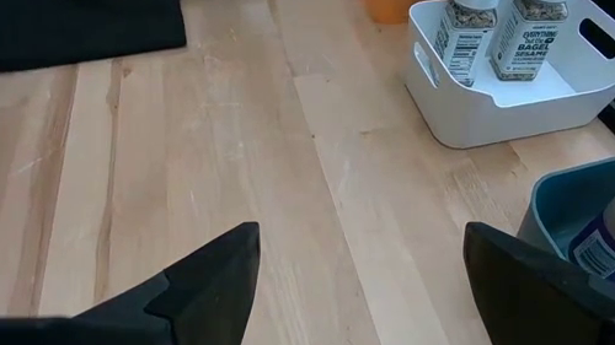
1. What's the depth of the spot at pixel column 111, row 149 in this frame?
39.0 cm
2. What depth would a depth sensor at the camera report for the spot at pixel column 139, row 54?
47.9 cm
3. Compare the depth of the spot at pixel column 588, row 323 and the spot at pixel column 456, row 287. Which is farther?
the spot at pixel column 456, row 287
4. Say how far the spot at pixel column 456, row 287 is from the spot at pixel column 515, row 343.
23.7 cm
